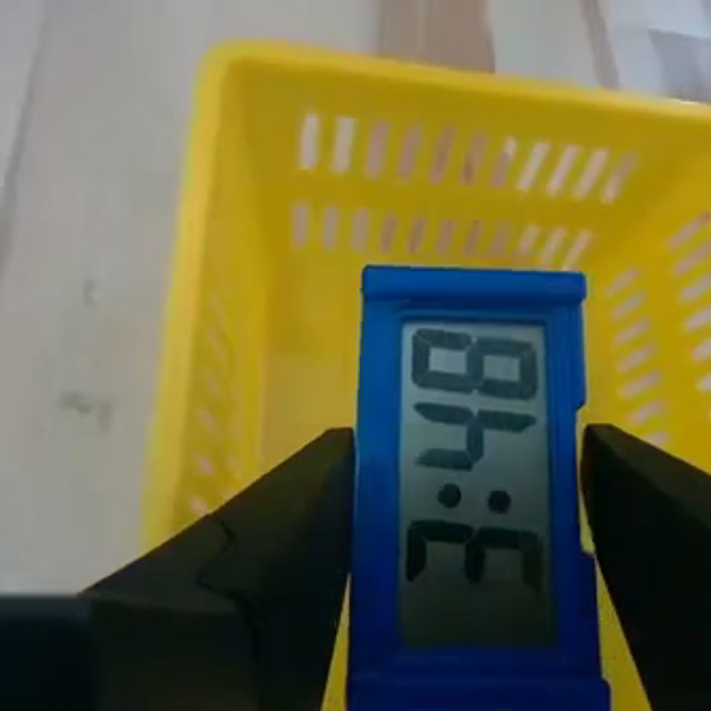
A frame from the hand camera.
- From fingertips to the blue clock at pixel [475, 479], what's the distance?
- 14 mm
